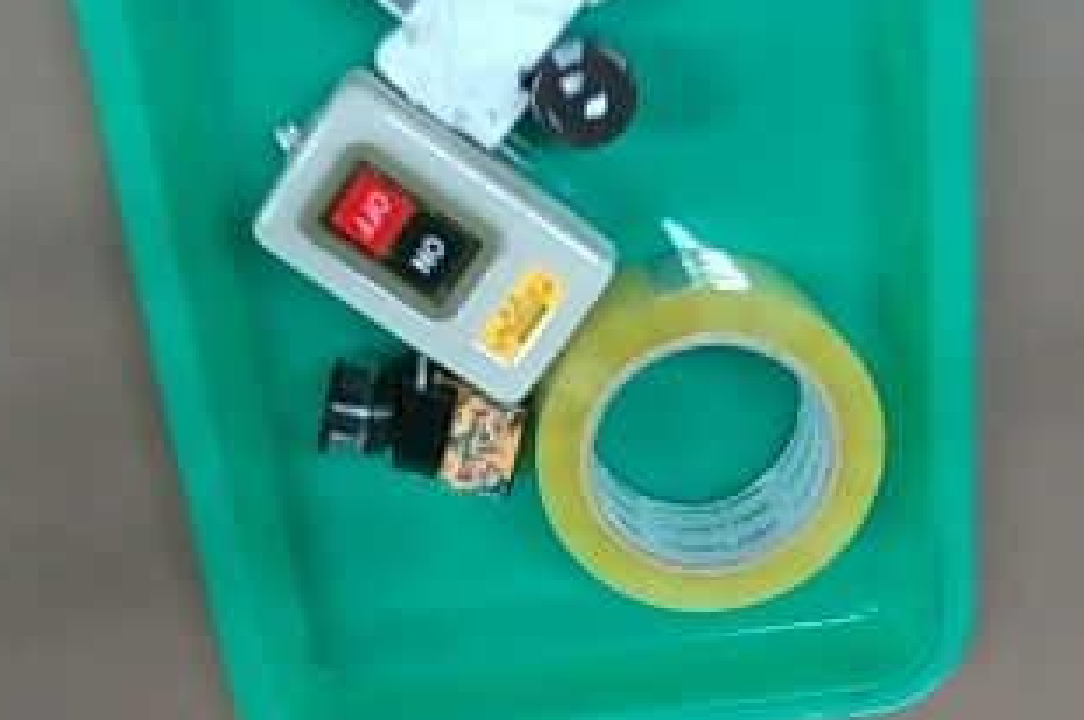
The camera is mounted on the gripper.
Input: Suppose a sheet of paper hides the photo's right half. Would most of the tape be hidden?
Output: yes
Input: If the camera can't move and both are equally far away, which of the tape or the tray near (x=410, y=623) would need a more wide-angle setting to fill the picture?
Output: the tray
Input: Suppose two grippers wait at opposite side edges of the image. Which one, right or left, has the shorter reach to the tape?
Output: right
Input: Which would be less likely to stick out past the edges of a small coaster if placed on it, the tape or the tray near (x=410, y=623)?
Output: the tape
